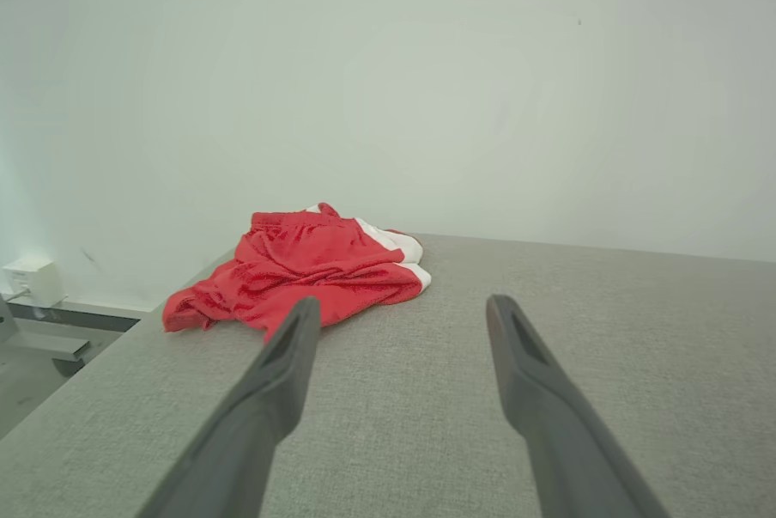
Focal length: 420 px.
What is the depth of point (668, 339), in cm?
30.8
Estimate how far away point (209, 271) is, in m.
0.445
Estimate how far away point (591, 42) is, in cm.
53.0
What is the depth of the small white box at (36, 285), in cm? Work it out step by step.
True size: about 10.7 cm
Opposite edges: (25, 257), (45, 306)
Size in the image = sqrt((45 - 25)^2 + (306 - 257)^2) = 53 px
Depth = focal length * true size / size in the image = 420 * 10.7 / 53 = 84.8 cm
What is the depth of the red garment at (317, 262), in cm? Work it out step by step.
True size: about 23.1 cm
Opposite edges: (168, 300), (413, 238)
Size in the image = sqrt((413 - 168)^2 + (300 - 238)^2) = 253 px
Depth = focal length * true size / size in the image = 420 * 23.1 / 253 = 38.3 cm
